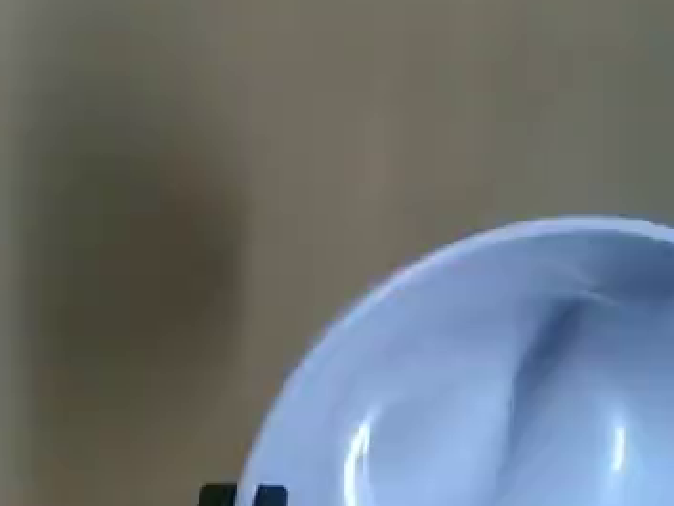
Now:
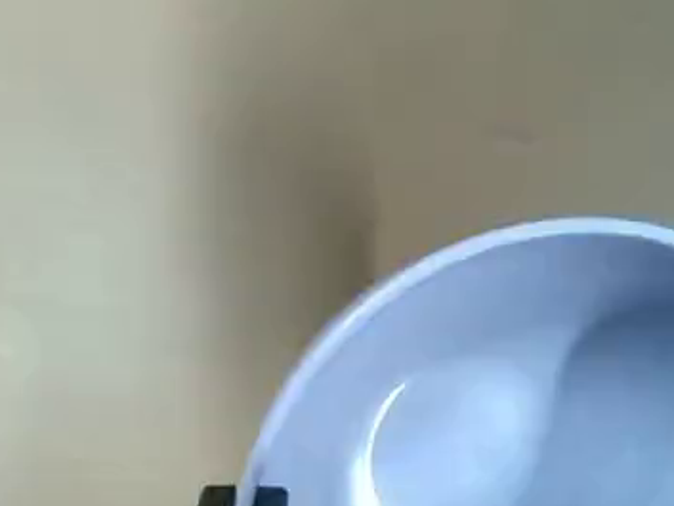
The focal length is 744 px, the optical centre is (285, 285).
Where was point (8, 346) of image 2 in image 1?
out of view
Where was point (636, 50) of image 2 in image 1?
out of view
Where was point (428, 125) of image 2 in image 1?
out of view
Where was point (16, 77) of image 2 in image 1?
out of view
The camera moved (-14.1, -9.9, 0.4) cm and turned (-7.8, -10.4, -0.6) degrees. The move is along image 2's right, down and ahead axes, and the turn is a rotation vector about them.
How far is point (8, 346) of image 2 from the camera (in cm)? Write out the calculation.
Same point in image 1: out of view, so can't triangulate
Depth by eye ~ 26.7 cm
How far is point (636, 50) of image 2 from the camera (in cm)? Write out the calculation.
Same point in image 1: out of view, so can't triangulate
Depth by eye ~ 23.6 cm
